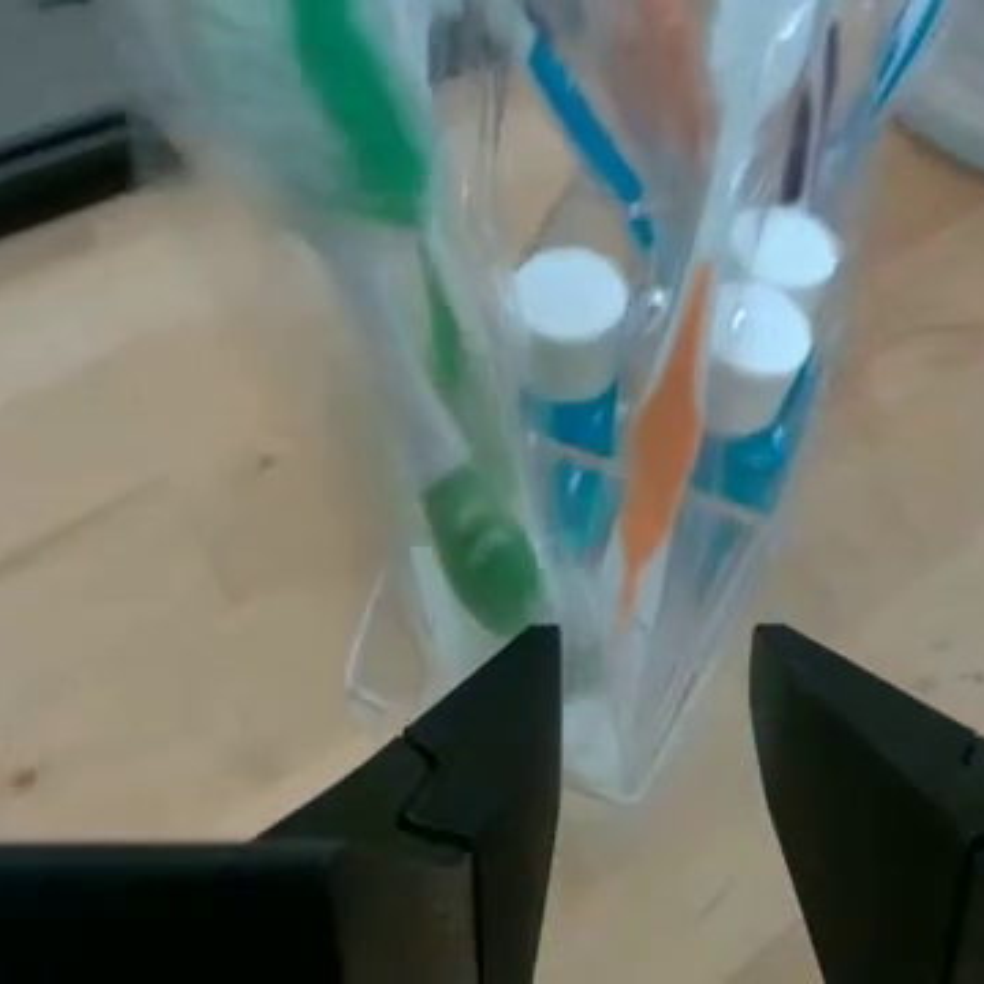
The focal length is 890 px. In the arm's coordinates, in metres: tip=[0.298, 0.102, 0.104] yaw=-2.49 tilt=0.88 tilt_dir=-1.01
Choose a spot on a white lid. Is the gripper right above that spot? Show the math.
White lid: at (572, 291)
Where the gripper would land: (560, 826)
Offset right in the image ~ -0.009 m
Offset up in the image ~ 0.076 m
Image right, in the arm's axes = (cos(yaw), sin(yaw)) = (cos(-2.49), sin(-2.49)) = (-0.795, -0.606)
Image up, in the arm's axes = (-sin(yaw), cos(yaw)) = (0.606, -0.795)
Move = offset right * image right + offset up * image up = -0.009 * (-0.795, -0.606) + 0.076 * (0.606, -0.795) = (0.053, -0.055) m
Goal = tip + move = (0.298, 0.102) + (0.053, -0.055) = (0.351, 0.047) m
Distance to move = sqrt(0.053**2 + (-0.055)**2) = 0.076 m
Lined up (within 0.02 m)? 0.076 >= 0.02, so no
